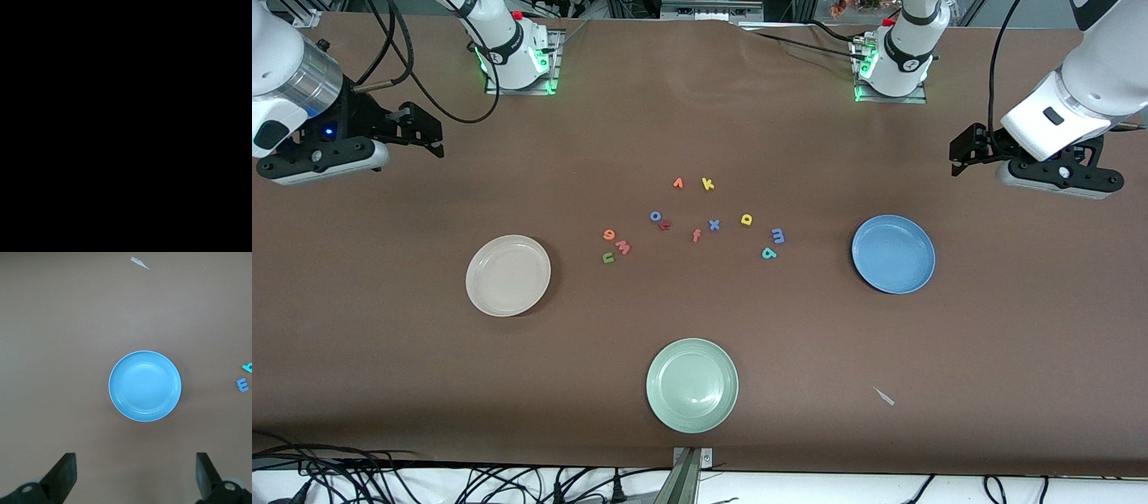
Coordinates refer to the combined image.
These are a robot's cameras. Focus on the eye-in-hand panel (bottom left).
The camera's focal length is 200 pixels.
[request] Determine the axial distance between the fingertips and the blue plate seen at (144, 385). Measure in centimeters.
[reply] 41.3cm
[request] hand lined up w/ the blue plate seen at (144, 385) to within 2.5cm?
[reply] Yes
